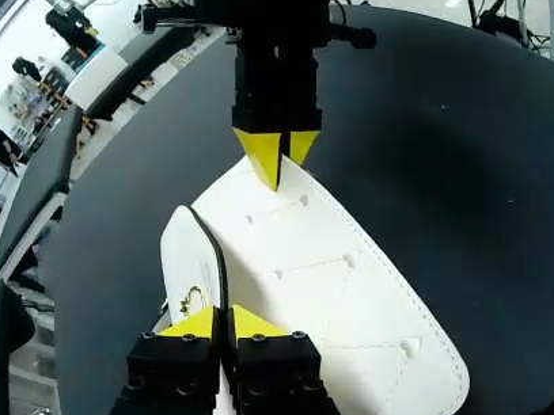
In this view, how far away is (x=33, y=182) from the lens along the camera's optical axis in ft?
3.526

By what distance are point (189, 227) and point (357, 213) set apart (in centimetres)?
12.6

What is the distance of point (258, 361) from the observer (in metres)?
0.076

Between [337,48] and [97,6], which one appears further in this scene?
[97,6]

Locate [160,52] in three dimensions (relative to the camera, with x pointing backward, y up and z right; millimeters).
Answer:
(-1130, 741, -514)

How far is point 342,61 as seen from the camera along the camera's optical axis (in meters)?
0.321

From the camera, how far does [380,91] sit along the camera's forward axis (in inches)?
10.50

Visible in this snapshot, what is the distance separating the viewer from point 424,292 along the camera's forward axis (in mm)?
162

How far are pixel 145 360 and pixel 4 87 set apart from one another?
582.9 cm

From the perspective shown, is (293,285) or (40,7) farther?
(40,7)

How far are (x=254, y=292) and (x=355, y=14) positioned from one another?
0.439 metres

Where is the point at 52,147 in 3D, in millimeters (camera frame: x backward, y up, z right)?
(-1240, 357, -1254)

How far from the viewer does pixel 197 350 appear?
3.13 inches

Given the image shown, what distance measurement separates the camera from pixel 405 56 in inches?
10.83

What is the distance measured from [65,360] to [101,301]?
11.3cm

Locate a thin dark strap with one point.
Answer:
(223, 273)

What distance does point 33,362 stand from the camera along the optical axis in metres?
1.028

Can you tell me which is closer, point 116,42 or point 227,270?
point 227,270
